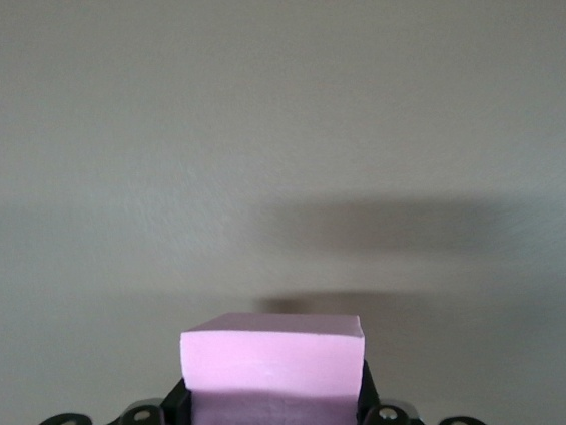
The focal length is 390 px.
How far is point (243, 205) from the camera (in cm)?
21.8
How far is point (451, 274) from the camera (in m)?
0.213
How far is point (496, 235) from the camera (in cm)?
21.0
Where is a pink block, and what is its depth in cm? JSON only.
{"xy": [272, 380], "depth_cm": 12.5}
